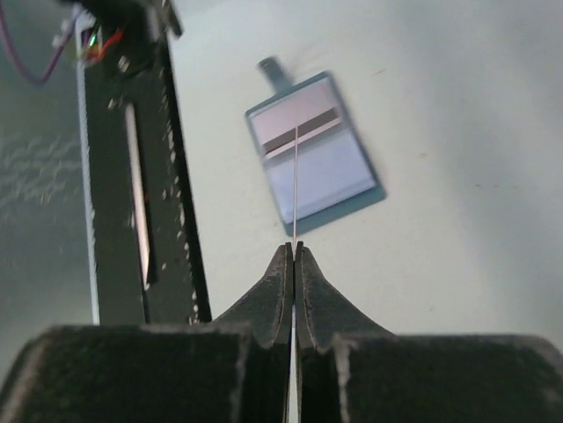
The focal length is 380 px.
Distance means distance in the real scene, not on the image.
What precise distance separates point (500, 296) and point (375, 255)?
0.362ft

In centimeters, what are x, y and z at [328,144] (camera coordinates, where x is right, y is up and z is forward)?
(4.8, 6.7, 38.3)

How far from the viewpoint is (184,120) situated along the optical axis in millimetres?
464

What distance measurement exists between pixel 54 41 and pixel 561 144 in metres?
0.66

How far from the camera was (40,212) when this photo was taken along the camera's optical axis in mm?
493

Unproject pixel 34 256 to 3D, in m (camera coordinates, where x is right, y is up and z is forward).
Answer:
(-0.304, -0.056, 0.478)

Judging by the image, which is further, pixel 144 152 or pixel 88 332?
pixel 144 152

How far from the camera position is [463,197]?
1.118 feet

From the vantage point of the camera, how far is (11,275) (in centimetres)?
48.2

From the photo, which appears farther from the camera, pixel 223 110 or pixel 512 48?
pixel 223 110

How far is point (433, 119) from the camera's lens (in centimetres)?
36.7

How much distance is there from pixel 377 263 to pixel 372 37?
0.806 feet

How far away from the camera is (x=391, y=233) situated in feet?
1.16

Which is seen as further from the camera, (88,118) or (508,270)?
(88,118)

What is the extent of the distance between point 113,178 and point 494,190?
421 mm

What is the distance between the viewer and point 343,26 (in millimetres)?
425

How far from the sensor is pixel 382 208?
0.36 metres

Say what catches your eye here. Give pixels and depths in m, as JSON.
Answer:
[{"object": "card", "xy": [296, 185], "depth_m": 0.383}]
